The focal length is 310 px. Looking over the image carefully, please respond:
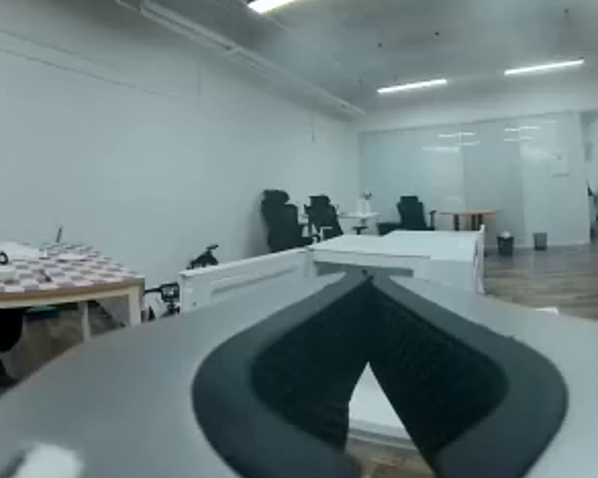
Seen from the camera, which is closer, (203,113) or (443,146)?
(203,113)

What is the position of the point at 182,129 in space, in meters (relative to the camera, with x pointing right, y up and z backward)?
(-1.432, 1.217, -3.527)

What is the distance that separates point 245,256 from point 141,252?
60.68 inches

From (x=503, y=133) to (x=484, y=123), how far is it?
0.418m

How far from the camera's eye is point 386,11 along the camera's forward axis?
3.494m

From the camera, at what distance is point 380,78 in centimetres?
567.0

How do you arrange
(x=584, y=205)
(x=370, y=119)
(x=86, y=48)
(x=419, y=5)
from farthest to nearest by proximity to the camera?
1. (x=370, y=119)
2. (x=584, y=205)
3. (x=419, y=5)
4. (x=86, y=48)

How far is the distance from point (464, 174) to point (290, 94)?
3.662 meters

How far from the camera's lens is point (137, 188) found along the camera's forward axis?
3255 mm

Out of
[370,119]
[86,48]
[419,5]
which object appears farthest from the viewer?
[370,119]

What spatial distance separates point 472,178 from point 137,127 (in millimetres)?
5539

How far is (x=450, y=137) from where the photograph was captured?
5.395 meters

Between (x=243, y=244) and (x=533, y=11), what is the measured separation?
563.2 centimetres

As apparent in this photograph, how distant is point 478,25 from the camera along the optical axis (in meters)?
3.544

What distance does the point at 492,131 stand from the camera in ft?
15.984

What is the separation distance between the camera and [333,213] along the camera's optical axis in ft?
14.999

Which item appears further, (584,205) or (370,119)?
(370,119)

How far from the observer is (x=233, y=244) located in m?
4.435

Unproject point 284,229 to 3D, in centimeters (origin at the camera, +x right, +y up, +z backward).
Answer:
(-17.6, 10.8, -391.7)

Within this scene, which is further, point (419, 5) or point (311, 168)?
point (311, 168)

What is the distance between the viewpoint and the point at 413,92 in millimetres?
5651

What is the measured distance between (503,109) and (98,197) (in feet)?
21.003

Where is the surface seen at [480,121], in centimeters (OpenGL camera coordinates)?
(350.2, 210.4, -497.1)
